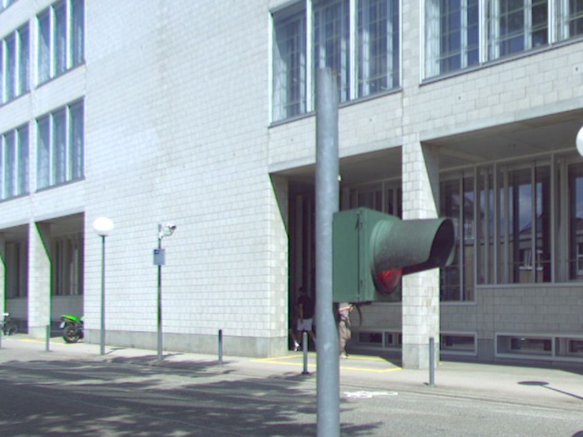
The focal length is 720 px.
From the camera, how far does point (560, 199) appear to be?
1546 cm

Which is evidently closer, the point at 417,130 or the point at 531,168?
the point at 417,130

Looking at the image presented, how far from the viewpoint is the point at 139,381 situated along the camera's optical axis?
14.0 m

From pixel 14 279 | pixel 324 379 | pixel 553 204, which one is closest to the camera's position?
pixel 324 379

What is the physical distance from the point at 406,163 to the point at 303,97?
1324cm

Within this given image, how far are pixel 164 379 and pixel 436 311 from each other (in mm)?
5639

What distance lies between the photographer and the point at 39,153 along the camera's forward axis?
107ft

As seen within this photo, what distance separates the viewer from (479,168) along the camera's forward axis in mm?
17277

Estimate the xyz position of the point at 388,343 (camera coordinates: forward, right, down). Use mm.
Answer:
(19236, 2633, 3306)

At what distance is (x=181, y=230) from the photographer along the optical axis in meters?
22.7

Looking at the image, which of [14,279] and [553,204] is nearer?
[553,204]

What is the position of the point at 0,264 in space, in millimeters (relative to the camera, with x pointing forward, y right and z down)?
(36557, -13231, 2217)

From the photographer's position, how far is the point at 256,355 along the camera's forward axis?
62.5 feet

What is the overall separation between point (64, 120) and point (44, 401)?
20.8 m

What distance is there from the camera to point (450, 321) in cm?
1723

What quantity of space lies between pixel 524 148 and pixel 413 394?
23.4 feet

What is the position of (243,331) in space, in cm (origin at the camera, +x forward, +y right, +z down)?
(1969, -122, 298)

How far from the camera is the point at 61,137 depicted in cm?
3142

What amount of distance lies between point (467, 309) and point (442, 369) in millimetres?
3190

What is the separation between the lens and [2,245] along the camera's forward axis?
36.7 metres

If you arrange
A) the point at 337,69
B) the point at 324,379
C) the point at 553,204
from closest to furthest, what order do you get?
the point at 337,69 < the point at 324,379 < the point at 553,204

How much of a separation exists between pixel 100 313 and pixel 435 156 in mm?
11688

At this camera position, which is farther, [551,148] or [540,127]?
[551,148]
